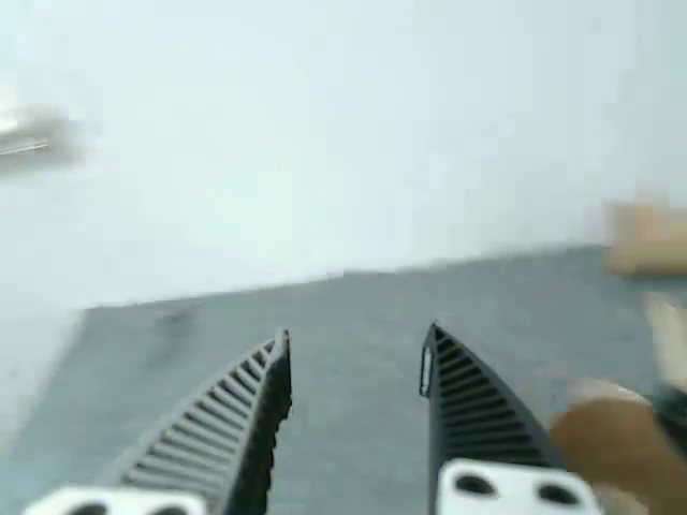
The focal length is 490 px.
pixel (x=353, y=416) vs pixel (x=469, y=418), which is further away
Pixel (x=353, y=416).

Which one's further back, pixel (x=402, y=352) or pixel (x=362, y=182)?
Pixel (x=362, y=182).

distance from camera to pixel (x=245, y=403)?
97 millimetres.

Give me the depth of pixel (x=585, y=498).
74 millimetres.

What's the depth to pixel (x=462, y=420)?
93 millimetres.

What's the 3D distance pixel (x=462, y=420) to pixel (x=585, y=498)?
24 millimetres.

